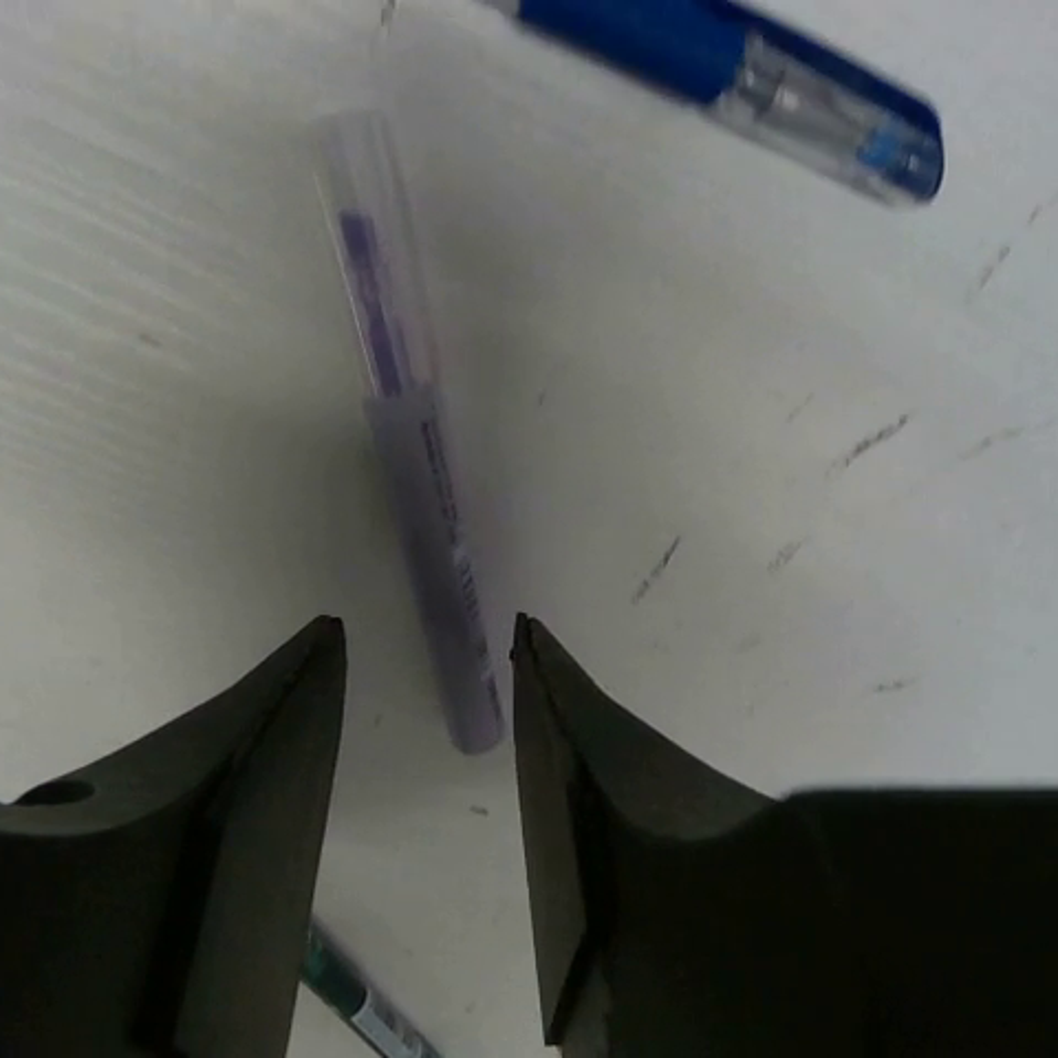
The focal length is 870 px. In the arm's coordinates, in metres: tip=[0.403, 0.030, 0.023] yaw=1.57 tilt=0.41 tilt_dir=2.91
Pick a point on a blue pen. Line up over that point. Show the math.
Blue pen: pixel (728, 54)
Where the gripper would land: (423, 602)
Error right in the picture ≈ 0.041 m
Error up in the picture ≈ 0.089 m
Picture right, in the arm's axes = (cos(yaw), sin(yaw)) = (cos(1.57), sin(1.57)) = (0.001, 1.000)
Picture up, in the arm's axes = (-sin(yaw), cos(yaw)) = (-1.000, 0.001)
Move = error right * picture right + error up * picture up = 0.041 * (0.001, 1.000) + 0.089 * (-1.000, 0.001) = (-0.089, 0.041) m
Goal = tip + move = (0.403, 0.030) + (-0.089, 0.041) = (0.314, 0.071) m
Length of the move = sqrt((-0.089)^2 + 0.041^2) = 0.098 m
Lined up to begin with (within 0.02 m)? 0.098 >= 0.02, so no
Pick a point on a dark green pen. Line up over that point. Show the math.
Dark green pen: pixel (353, 1003)
Where the gripper would land: (423, 602)
Error right in the picture ≈ -0.020 m
Error up in the picture ≈ -0.117 m
Picture right, in the arm's axes = (cos(yaw), sin(yaw)) = (cos(1.57), sin(1.57)) = (0.001, 1.000)
Picture up, in the arm's axes = (-sin(yaw), cos(yaw)) = (-1.000, 0.001)
Move = error right * picture right + error up * picture up = -0.020 * (0.001, 1.000) + (-0.117) * (-1.000, 0.001) = (0.117, -0.020) m
Goal = tip + move = (0.403, 0.030) + (0.117, -0.020) = (0.520, 0.010) m
Length of the move = sqrt(0.117^2 + (-0.020)^2) = 0.119 m
Lined up to begin with (within 0.02 m)? 0.119 >= 0.02, so no
